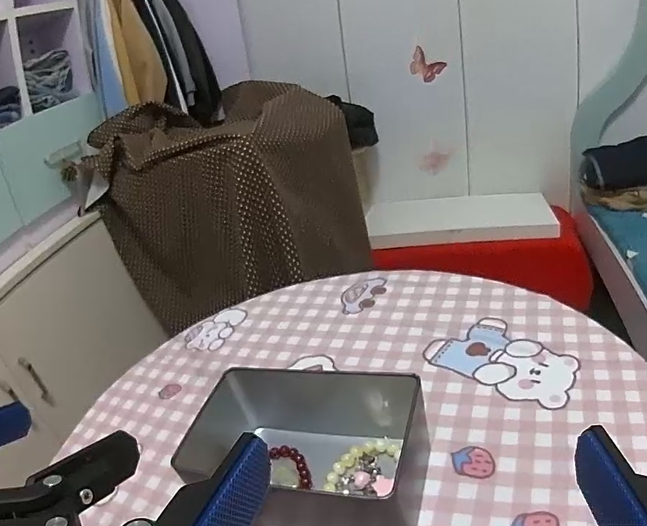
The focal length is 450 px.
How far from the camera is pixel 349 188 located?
1.271 metres

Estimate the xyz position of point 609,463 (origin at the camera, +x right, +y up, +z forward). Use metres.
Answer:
(0.062, -0.043, 0.076)

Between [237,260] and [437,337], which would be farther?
[237,260]

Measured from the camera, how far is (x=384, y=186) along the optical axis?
5.430ft

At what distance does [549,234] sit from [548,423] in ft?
3.705

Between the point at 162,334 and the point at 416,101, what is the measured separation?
1113mm

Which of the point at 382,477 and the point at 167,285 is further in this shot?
the point at 167,285

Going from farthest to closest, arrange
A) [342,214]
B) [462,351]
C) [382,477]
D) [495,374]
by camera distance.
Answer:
[342,214], [462,351], [495,374], [382,477]

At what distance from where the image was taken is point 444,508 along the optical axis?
0.245 meters

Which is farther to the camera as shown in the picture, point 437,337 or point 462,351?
point 437,337

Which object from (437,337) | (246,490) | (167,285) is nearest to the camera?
(246,490)

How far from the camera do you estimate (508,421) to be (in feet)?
0.965

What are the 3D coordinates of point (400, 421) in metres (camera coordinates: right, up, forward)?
(0.051, -0.108, 0.291)

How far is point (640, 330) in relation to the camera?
0.844m

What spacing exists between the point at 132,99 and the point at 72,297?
570mm

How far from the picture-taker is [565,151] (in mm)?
1410

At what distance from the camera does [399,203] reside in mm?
1651

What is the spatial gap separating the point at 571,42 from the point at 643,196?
1.925ft

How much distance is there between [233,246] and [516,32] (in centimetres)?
114.5

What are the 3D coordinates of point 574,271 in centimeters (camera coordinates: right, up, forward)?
(77.3, -1.1, 124.2)

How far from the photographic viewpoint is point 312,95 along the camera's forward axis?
122.4 centimetres

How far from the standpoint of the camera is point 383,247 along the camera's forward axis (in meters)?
1.430

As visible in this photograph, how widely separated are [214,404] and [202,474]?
0.066m
